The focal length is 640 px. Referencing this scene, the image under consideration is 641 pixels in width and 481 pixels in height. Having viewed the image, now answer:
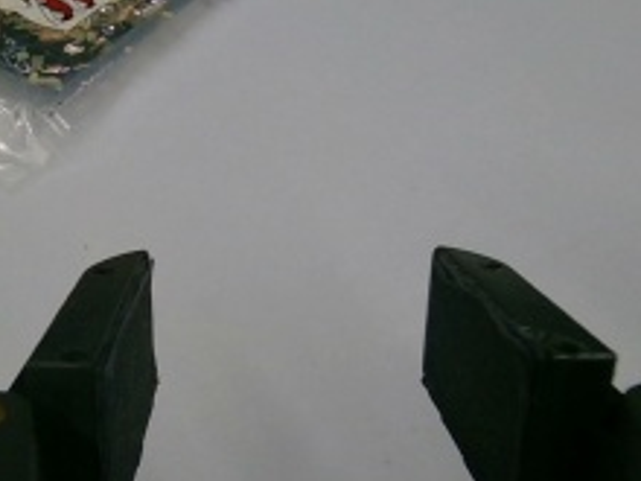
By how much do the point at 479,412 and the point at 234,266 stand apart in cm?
15.3

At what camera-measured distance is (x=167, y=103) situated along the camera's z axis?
28.6 cm

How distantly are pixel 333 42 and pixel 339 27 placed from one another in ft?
0.046

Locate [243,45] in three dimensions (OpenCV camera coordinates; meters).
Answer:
(-0.040, -0.098, 0.318)

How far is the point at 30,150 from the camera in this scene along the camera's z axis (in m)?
0.263

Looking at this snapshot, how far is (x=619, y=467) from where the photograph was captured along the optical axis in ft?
0.233

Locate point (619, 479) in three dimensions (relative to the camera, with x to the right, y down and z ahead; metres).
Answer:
(0.031, 0.025, 0.071)

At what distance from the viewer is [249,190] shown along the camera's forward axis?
0.254 meters

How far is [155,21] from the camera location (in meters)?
0.322

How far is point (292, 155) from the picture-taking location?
26.8cm

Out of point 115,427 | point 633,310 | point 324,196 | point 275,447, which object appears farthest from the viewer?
point 324,196

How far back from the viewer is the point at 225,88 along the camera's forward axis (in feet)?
0.969

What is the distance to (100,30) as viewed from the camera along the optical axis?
305 millimetres

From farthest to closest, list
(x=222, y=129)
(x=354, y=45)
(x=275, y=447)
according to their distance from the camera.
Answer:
(x=354, y=45) > (x=222, y=129) > (x=275, y=447)

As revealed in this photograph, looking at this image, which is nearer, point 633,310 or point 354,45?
point 633,310

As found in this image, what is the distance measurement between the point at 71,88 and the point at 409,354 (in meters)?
0.199

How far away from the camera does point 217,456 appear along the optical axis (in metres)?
0.184

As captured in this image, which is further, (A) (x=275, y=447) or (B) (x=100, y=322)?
(A) (x=275, y=447)

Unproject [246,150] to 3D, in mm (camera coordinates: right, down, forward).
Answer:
(-32, -38, 269)

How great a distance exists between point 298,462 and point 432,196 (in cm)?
12.0

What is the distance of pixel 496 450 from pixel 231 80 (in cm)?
24.9

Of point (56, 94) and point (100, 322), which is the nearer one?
point (100, 322)

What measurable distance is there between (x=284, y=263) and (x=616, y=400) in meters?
0.164
